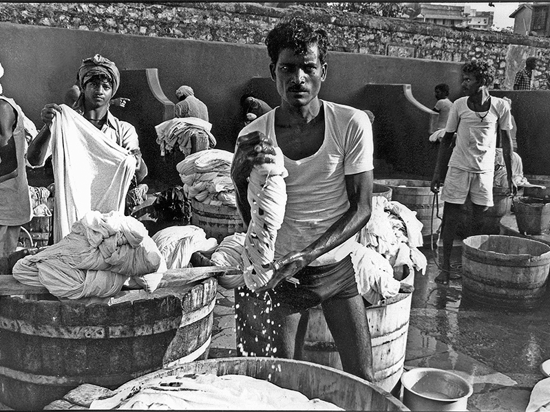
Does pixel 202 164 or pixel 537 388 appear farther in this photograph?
pixel 202 164

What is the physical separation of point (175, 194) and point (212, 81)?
5.83 ft

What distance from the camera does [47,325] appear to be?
2011 mm

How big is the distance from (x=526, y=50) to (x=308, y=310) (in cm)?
1064

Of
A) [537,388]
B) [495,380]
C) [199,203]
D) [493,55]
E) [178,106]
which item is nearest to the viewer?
[537,388]

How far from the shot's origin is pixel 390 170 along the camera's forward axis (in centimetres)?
683

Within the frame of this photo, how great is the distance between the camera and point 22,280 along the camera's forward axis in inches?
86.2

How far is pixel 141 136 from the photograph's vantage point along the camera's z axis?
5.45m

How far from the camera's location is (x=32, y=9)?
5.86 m

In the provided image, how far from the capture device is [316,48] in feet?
6.24

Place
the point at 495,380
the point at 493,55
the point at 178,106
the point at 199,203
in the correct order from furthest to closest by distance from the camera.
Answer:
1. the point at 493,55
2. the point at 178,106
3. the point at 199,203
4. the point at 495,380

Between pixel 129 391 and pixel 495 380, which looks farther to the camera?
pixel 495 380

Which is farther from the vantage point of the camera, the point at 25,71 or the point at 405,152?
the point at 405,152

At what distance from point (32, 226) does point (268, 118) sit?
2.68 m

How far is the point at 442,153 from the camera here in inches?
182

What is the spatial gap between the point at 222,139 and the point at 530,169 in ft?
15.4

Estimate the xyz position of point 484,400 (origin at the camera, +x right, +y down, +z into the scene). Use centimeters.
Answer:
(113, 105, 274)

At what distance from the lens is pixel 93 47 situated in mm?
5303

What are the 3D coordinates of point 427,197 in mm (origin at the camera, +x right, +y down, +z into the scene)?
(1614, -95, 5384)

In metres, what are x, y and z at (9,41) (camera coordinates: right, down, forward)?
(-2.45, -1.52, 4.67)

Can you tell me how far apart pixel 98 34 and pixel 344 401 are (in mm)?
4847

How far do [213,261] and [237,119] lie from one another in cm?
375

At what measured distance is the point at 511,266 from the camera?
3800 millimetres
